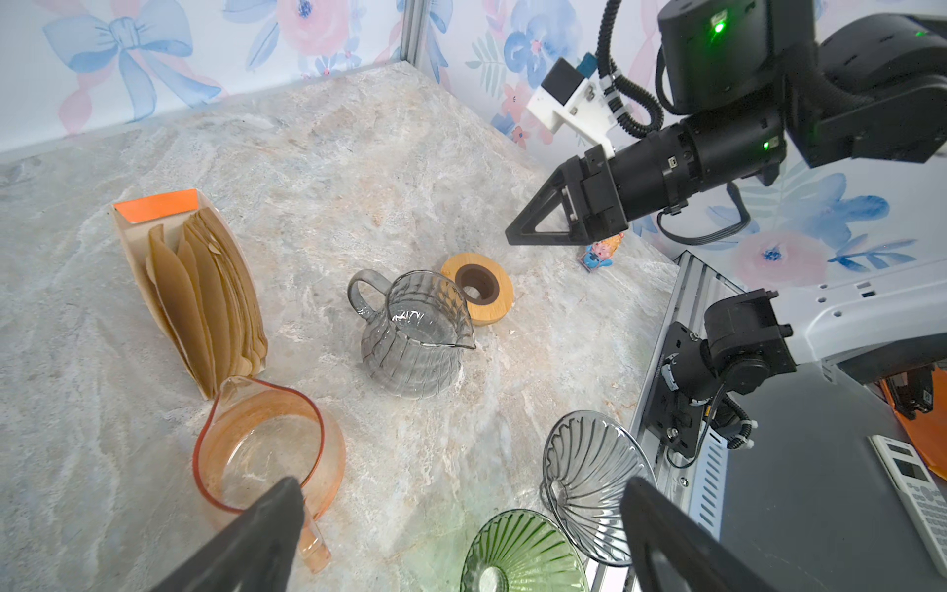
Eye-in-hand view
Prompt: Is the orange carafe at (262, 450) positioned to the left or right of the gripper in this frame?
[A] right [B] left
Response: B

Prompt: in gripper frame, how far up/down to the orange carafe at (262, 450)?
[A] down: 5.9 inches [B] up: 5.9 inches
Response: A

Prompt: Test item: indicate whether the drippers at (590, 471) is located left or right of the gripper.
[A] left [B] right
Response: B

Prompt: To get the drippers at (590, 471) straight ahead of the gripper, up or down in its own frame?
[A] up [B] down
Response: B

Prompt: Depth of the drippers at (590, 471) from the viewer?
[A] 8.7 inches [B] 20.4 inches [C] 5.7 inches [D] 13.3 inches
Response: D

